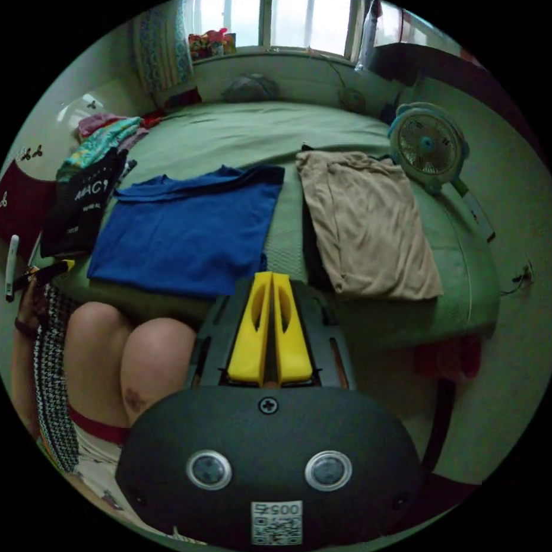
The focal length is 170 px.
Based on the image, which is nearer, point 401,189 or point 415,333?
point 415,333

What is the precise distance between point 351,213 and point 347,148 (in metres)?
0.40

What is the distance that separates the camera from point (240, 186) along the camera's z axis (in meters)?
0.38

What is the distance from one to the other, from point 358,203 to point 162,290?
0.45 metres

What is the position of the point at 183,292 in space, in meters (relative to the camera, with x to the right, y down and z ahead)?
(-0.175, 0.031, 0.287)

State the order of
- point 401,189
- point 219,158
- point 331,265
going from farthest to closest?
1. point 219,158
2. point 401,189
3. point 331,265

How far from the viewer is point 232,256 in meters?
0.31

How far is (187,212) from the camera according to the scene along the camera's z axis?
1.188 ft

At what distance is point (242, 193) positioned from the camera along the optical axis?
14.84 inches

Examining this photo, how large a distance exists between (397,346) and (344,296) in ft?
0.77

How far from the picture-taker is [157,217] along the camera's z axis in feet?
1.17

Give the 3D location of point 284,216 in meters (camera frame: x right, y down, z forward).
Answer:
(0.017, -0.130, 0.354)

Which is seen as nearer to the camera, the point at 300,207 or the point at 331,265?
the point at 331,265

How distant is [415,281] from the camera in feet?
0.91

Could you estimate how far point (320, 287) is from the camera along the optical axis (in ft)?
0.91

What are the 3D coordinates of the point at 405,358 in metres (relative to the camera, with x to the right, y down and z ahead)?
(0.823, 0.514, 0.785)

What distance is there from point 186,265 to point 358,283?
0.32 meters

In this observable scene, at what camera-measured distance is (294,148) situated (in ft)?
1.62

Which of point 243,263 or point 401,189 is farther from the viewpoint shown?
point 401,189

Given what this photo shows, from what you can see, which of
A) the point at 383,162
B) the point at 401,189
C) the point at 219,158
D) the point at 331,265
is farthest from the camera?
the point at 219,158

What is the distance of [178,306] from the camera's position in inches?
11.90

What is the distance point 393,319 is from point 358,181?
326mm

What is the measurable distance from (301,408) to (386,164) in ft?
2.06
